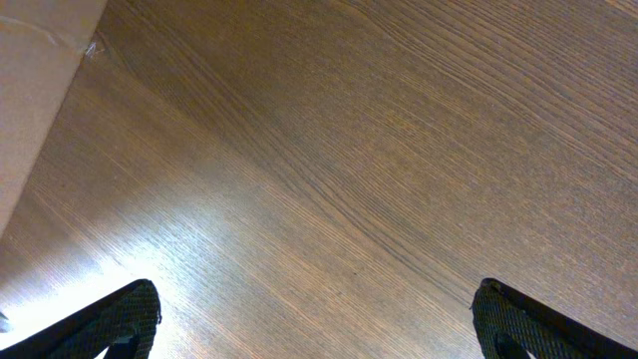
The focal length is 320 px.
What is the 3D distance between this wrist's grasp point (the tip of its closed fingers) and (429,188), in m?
0.227

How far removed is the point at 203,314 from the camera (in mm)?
366

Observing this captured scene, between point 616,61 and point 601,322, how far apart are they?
0.708ft

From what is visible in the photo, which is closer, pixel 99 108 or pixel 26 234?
pixel 99 108

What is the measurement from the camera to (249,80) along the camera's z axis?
33.2cm

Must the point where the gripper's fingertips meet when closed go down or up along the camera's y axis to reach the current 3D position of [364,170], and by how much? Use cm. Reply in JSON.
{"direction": "up", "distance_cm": 4.4}

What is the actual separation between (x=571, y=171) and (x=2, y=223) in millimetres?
663

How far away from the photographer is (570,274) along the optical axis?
0.898ft

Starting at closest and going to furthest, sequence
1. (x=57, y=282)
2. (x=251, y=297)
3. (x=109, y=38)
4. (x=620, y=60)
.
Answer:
(x=620, y=60)
(x=251, y=297)
(x=109, y=38)
(x=57, y=282)

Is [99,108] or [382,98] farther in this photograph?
[99,108]

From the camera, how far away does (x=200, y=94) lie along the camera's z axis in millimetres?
347

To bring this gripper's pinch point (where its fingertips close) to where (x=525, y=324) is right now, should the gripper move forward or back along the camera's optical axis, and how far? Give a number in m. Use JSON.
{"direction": "back", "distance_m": 0.023}

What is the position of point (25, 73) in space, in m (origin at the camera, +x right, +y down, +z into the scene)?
(-0.334, -0.121, 0.363)

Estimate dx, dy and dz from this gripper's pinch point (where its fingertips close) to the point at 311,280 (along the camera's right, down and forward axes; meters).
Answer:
(-0.008, 0.069, 0.236)

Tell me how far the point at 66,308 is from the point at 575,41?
0.627 m

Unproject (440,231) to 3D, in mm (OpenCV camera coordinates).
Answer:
(110, 47, 297)

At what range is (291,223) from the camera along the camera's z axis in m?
0.332

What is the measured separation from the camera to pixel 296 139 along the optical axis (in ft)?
1.064

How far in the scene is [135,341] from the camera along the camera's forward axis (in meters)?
0.083

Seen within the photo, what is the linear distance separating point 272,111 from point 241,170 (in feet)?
0.228

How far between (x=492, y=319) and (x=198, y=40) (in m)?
0.364

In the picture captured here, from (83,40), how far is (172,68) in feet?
0.423

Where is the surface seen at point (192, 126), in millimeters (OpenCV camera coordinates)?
(-139, -59, 352)

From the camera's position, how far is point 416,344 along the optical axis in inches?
12.20

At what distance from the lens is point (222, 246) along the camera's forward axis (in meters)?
0.353

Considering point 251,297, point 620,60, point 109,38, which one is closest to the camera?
point 620,60

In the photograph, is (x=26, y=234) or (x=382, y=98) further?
(x=26, y=234)
